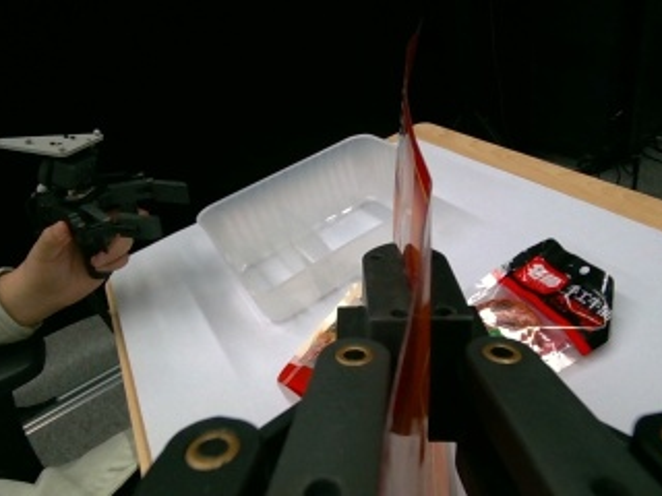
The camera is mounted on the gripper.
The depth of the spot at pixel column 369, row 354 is 0.070 m.
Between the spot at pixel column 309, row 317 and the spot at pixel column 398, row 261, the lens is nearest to the spot at pixel column 398, row 261.
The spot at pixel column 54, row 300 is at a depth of 0.511 m.
